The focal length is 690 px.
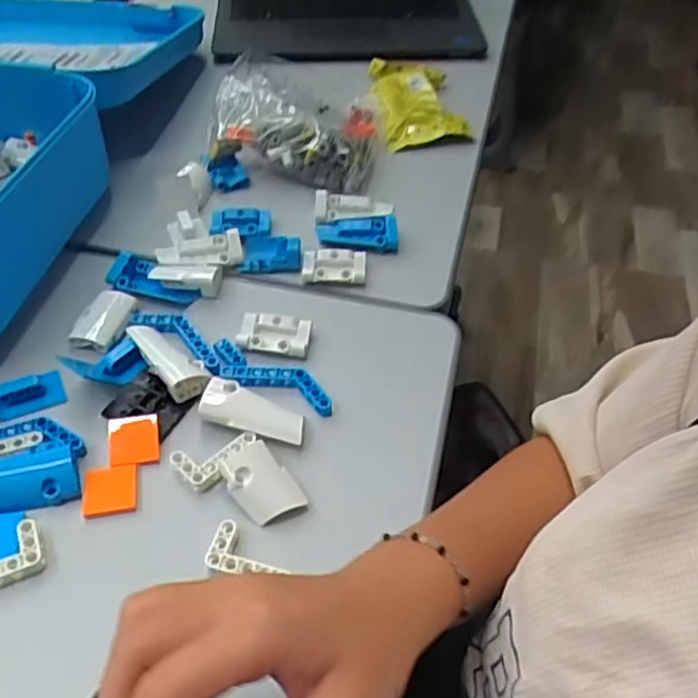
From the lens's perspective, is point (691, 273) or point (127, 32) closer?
point (127, 32)

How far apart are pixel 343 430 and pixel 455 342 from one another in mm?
112

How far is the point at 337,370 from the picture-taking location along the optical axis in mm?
488

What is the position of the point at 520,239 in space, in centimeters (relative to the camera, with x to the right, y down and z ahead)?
(37.0, -23.7, 149.7)

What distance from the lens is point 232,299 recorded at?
53.2 centimetres

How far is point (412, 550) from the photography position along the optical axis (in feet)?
1.027

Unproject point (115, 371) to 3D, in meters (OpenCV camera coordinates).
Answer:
(-0.161, 0.015, 0.478)

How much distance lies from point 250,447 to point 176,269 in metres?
0.173

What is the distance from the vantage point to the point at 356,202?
0.605m

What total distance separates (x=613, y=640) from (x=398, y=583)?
0.081 meters

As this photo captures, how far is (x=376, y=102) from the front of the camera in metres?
0.720

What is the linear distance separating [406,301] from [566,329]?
2.885 feet

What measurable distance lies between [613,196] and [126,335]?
139.2cm

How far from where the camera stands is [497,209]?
5.150ft

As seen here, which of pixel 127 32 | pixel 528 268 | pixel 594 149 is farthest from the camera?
pixel 594 149

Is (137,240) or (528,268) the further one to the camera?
(528,268)

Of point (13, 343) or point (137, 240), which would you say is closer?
point (13, 343)

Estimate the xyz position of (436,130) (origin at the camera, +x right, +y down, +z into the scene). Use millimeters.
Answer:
(87, -216, 685)

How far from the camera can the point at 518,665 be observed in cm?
28.8

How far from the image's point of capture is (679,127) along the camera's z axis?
5.664 feet

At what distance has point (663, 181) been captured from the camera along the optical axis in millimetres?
1627

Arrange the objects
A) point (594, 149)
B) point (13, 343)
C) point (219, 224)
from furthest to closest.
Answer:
point (594, 149), point (219, 224), point (13, 343)

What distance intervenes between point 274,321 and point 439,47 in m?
0.462
